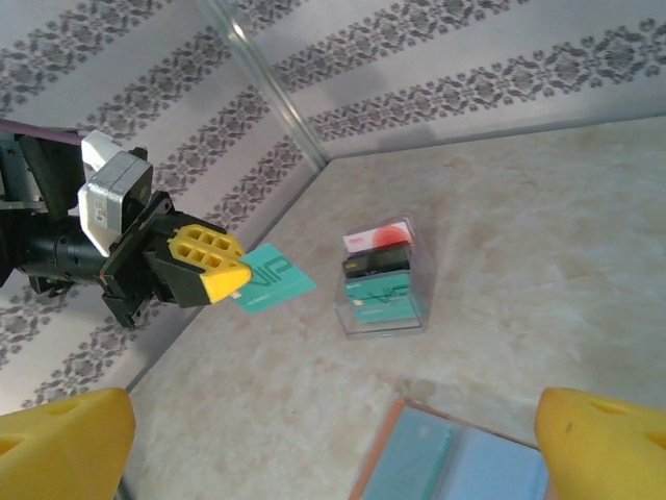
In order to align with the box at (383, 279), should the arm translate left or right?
right
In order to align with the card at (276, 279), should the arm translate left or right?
left
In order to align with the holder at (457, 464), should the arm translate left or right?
right
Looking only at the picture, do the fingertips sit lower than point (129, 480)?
no
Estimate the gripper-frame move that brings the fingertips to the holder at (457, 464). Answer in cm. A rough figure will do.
right by 10 cm, down by 22 cm, forward by 15 cm
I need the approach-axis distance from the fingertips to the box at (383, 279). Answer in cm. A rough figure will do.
roughly 34 cm
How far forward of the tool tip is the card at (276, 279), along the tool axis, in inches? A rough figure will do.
roughly 8 in
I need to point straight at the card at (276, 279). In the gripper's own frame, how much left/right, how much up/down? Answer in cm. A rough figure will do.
left by 4 cm, down by 9 cm
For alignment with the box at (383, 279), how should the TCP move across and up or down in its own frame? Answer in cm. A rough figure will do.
right by 6 cm, down by 16 cm
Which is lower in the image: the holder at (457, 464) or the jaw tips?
the holder at (457, 464)
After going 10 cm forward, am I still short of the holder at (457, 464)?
yes
